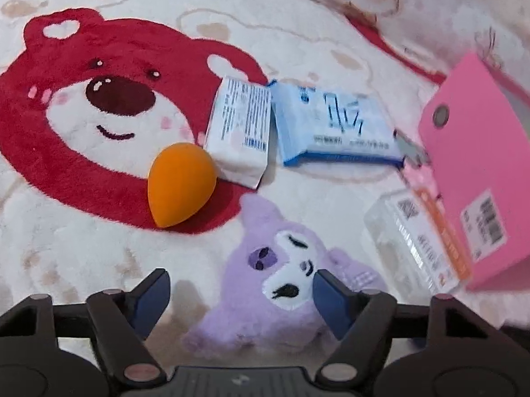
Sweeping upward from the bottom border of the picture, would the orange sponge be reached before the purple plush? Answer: no
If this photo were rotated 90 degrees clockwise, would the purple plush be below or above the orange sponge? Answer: below
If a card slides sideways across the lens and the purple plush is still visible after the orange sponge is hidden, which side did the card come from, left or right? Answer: left
